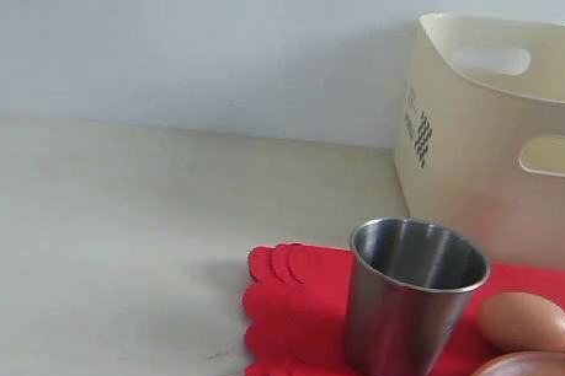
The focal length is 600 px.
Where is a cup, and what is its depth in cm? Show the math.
Position in the image: (400, 316)
Edge pixels: (348, 298), (465, 305)
Size in the image = sqrt((465 - 348)^2 + (305 - 298)^2) = 117 px
True size ≈ 6.4 cm
Depth = focal length * true size / size in the image = 600 * 6.4 / 117 = 32.8 cm
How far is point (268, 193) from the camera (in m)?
0.570
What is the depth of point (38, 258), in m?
0.456
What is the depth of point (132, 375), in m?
0.364
